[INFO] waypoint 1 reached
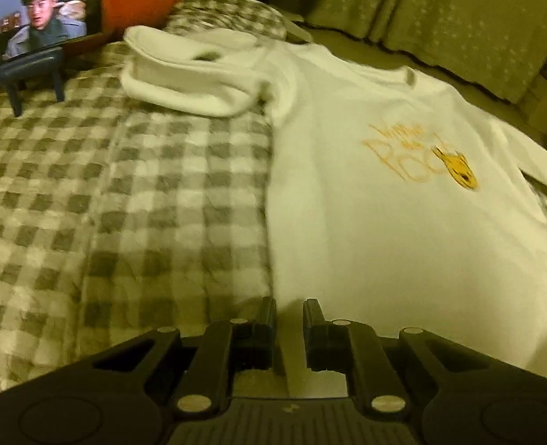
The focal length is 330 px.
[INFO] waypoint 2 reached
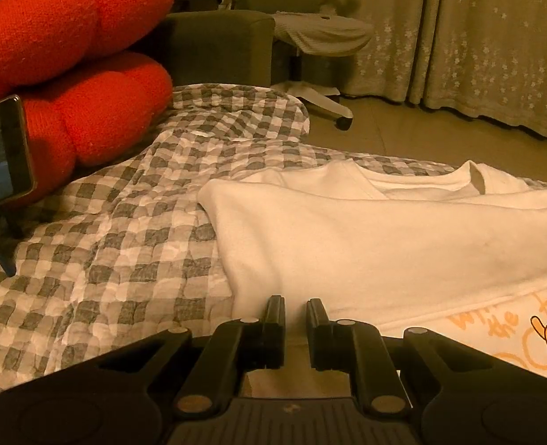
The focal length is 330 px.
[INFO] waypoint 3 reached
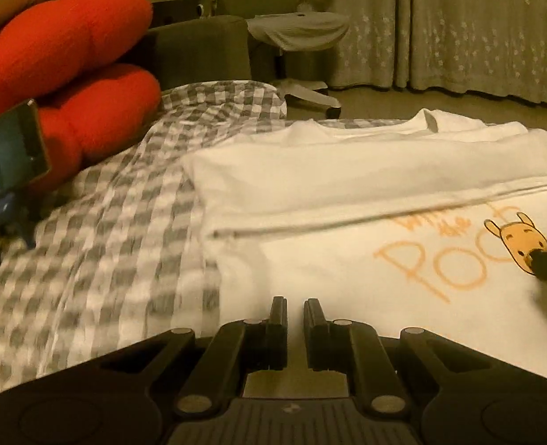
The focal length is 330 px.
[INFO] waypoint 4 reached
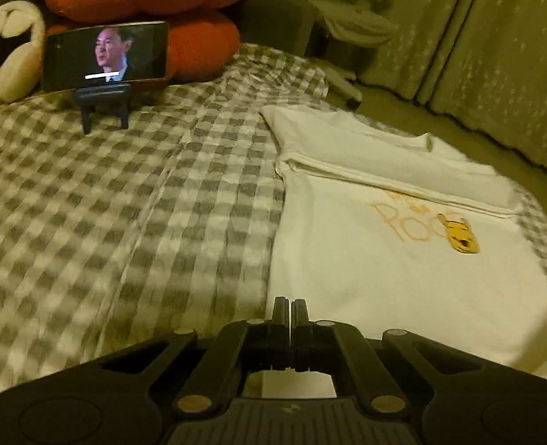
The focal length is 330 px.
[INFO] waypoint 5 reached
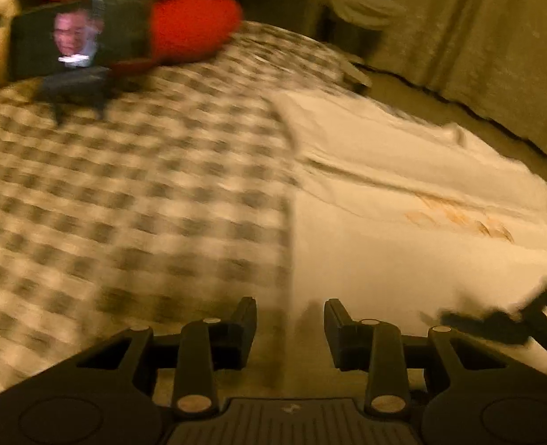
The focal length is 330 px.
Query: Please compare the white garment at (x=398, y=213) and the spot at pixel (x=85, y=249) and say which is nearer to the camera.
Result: the spot at pixel (x=85, y=249)
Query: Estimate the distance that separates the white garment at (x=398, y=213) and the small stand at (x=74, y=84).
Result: 13.5 in
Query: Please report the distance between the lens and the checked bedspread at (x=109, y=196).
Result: 9.4 in
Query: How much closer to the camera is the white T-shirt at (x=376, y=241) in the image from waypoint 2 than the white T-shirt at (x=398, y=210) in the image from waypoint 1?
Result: 1.3 in
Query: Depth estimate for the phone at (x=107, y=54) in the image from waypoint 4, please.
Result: 13.1 in
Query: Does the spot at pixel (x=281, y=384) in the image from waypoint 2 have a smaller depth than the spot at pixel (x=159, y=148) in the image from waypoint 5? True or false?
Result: true
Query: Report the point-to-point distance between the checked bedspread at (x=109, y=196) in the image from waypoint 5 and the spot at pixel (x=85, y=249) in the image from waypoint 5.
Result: 2.1 in
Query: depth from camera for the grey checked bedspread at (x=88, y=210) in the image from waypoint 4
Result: 11.3 in
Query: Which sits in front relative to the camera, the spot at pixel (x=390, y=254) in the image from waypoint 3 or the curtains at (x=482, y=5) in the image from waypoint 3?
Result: the spot at pixel (x=390, y=254) in the image from waypoint 3
